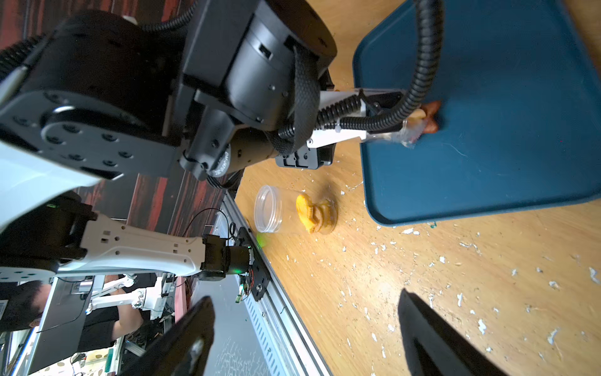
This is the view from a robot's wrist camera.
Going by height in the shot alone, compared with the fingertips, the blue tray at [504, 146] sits higher.
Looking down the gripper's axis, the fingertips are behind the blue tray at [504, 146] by 142 mm.
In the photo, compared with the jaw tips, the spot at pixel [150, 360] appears lower.
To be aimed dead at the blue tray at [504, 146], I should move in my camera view up.
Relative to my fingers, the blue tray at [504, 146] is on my right.
